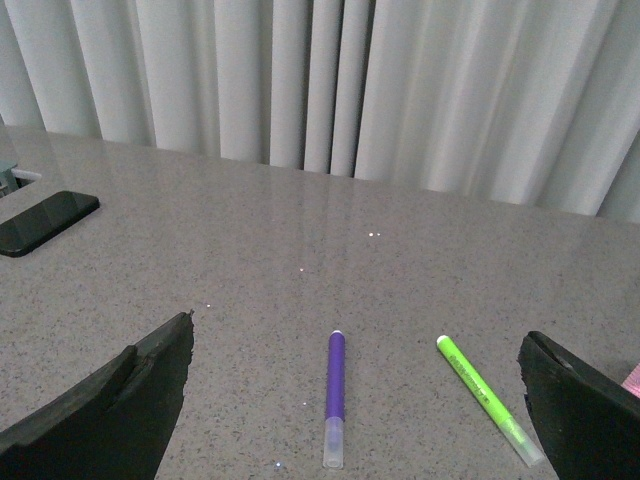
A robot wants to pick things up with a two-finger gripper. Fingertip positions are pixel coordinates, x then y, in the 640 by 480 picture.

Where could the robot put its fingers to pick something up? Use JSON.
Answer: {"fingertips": [[315, 372], [355, 376]]}

